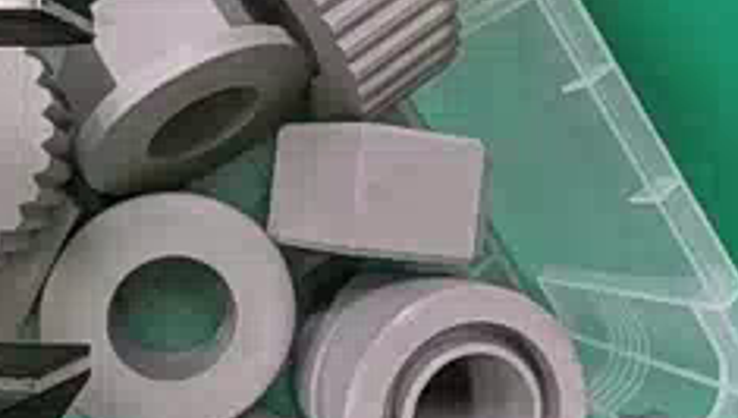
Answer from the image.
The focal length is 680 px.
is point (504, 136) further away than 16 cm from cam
yep
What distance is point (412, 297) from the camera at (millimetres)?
252
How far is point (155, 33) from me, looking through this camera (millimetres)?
237
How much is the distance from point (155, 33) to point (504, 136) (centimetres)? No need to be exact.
15
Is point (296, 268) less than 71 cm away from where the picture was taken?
yep
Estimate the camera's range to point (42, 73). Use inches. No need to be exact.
8
